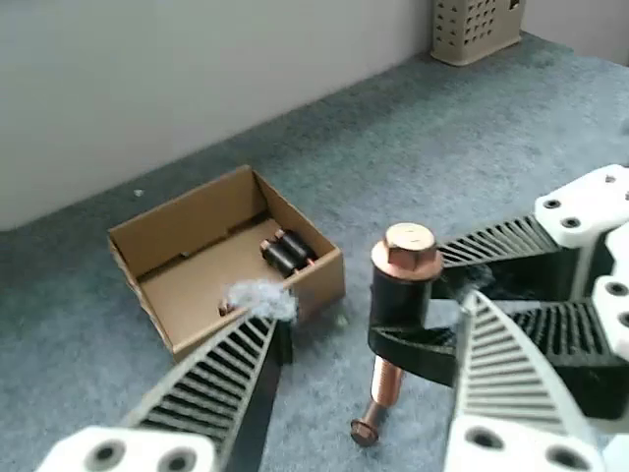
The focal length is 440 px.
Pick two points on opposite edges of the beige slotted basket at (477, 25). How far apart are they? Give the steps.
Real span ≈ 14.4 cm
Edge pixels: (432, 32), (520, 32)
Span in pixels = 520 - 432 = 88 px
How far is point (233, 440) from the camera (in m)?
0.081
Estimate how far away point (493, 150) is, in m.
0.519
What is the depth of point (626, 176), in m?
0.142
